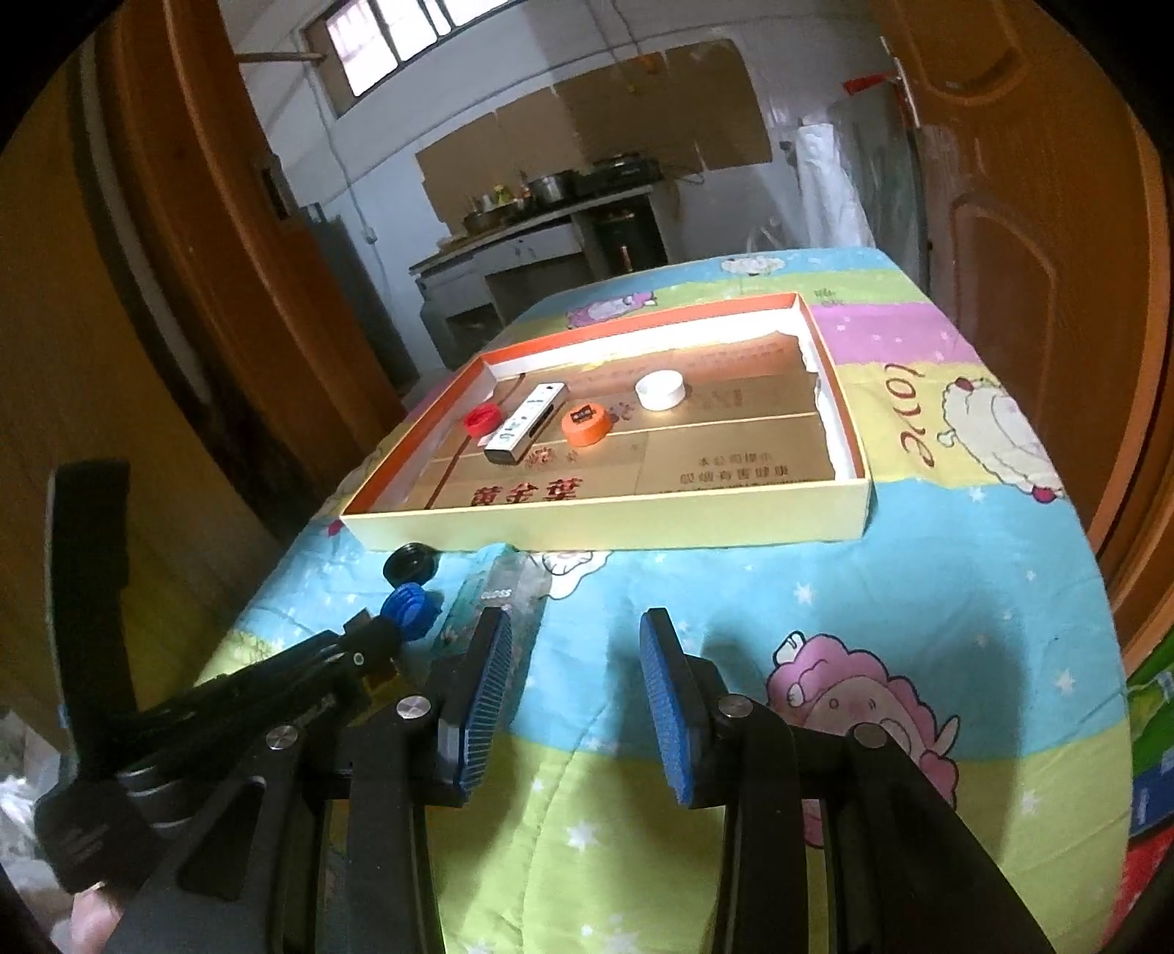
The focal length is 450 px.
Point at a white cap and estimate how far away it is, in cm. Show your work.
Pixel: (662, 389)
Endpoints: (637, 396), (684, 384)
Apparent size = sqrt((684 - 637)**2 + (396 - 384)**2) = 49 px
Real size ~ 3.0 cm
Depth = focal length * real size / apparent size = 450 * 3.0 / 49 = 27.6 cm
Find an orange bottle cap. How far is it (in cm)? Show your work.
Pixel: (588, 422)
Endpoints: (564, 434), (607, 412)
Apparent size = sqrt((607 - 564)**2 + (434 - 412)**2) = 48 px
Real size ~ 3.0 cm
Depth = focal length * real size / apparent size = 450 * 3.0 / 48 = 28.1 cm
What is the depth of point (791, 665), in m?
0.139
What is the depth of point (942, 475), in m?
0.168
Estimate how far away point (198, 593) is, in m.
0.268
